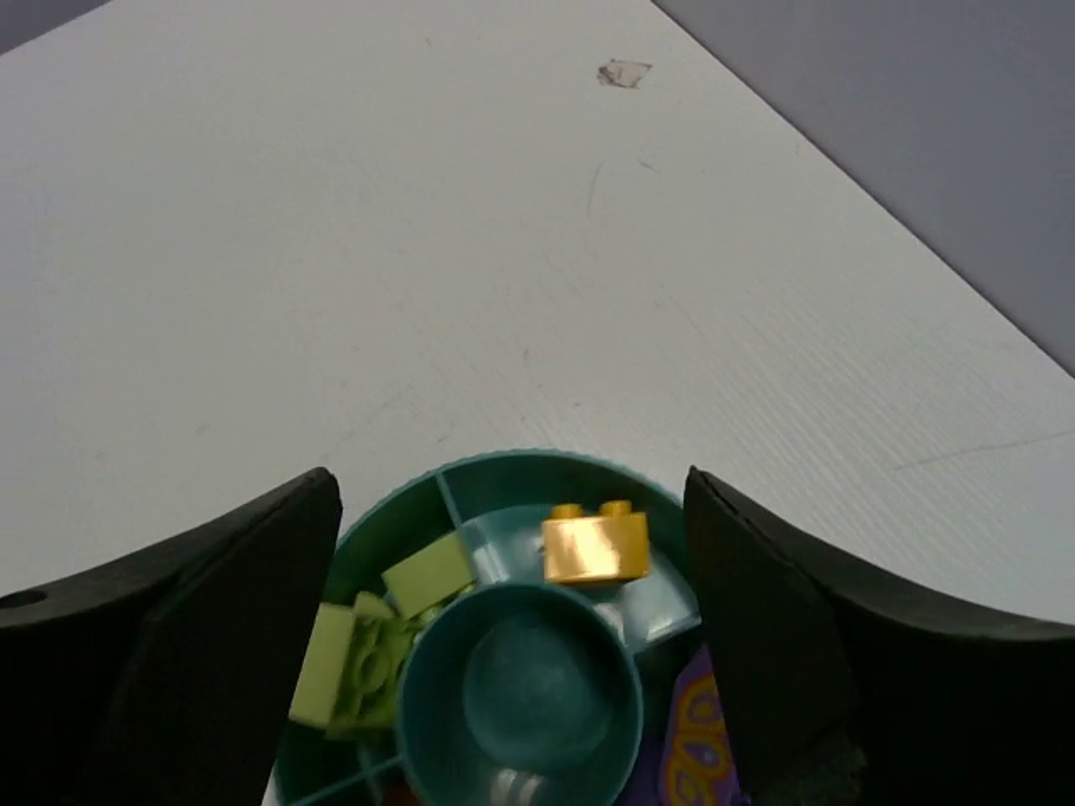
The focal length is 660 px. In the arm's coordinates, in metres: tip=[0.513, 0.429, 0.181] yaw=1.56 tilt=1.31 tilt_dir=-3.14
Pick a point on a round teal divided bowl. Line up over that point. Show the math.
Round teal divided bowl: pixel (521, 692)
Where the gripper would land: (530, 563)
Gap right in the image ≈ -0.001 m
Gap up in the image ≈ -0.043 m
Image right, in the arm's axes = (cos(yaw), sin(yaw)) = (cos(1.56), sin(1.56)) = (0.011, 1.000)
Image up, in the arm's axes = (-sin(yaw), cos(yaw)) = (-1.000, 0.011)
Move = gap right · image right + gap up · image up = -0.001 · (0.011, 1.000) + (-0.043) · (-1.000, 0.011) = (0.043, -0.001) m
Goal = tip + move = (0.513, 0.429) + (0.043, -0.001) = (0.556, 0.428) m
Length of the move = √(0.043² + (-0.001)²) = 0.043 m
Lined up to begin with (within 0.02 m)? 0.043 ≥ 0.02, so no
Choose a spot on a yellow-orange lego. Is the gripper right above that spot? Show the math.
Yellow-orange lego: pixel (602, 546)
Where the gripper would land: (530, 563)
Gap right in the image ≈ 0.023 m
Gap up in the image ≈ -0.002 m
Image right, in the arm's axes = (cos(yaw), sin(yaw)) = (cos(1.56), sin(1.56)) = (0.011, 1.000)
Image up, in the arm's axes = (-sin(yaw), cos(yaw)) = (-1.000, 0.011)
Move = gap right · image right + gap up · image up = 0.023 · (0.011, 1.000) + (-0.002) · (-1.000, 0.011) = (0.002, 0.023) m
Goal = tip + move = (0.513, 0.429) + (0.002, 0.023) = (0.515, 0.452) m
Length of the move = √(0.002² + 0.023²) = 0.023 m
Lined up (within 0.02 m)? 0.023 ≥ 0.02, so no
